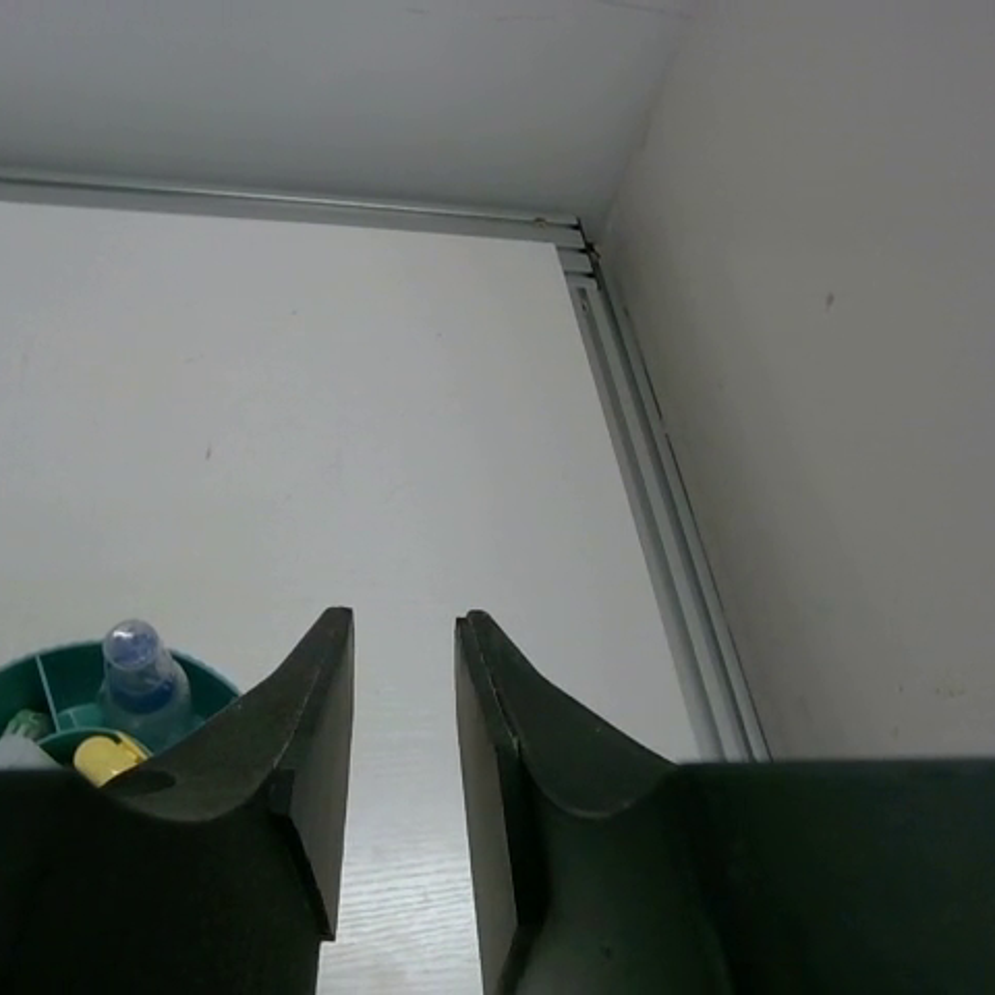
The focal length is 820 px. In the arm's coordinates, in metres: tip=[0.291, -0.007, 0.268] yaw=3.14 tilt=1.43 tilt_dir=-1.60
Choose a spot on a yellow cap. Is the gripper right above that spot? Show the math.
Yellow cap: pixel (102, 757)
Spot straight below the gripper: (309, 878)
Gap right in the picture ≈ -0.075 m
Gap up in the picture ≈ 0.013 m
Picture right, in the arm's axes = (cos(yaw), sin(yaw)) = (cos(3.14), sin(3.14)) = (-1.000, 0.002)
Picture up, in the arm's axes = (-sin(yaw), cos(yaw)) = (-0.002, -1.000)
Move = gap right × picture right + gap up × picture up = -0.075 × (-1.000, 0.002) + 0.013 × (-0.002, -1.000) = (0.075, -0.013) m
Goal = tip + move = (0.291, -0.007) + (0.075, -0.013) = (0.366, -0.020) m
Length of the move = √(0.075² + (-0.013)²) = 0.076 m
Lined up (within 0.02 m)? 0.076 ≥ 0.02, so no
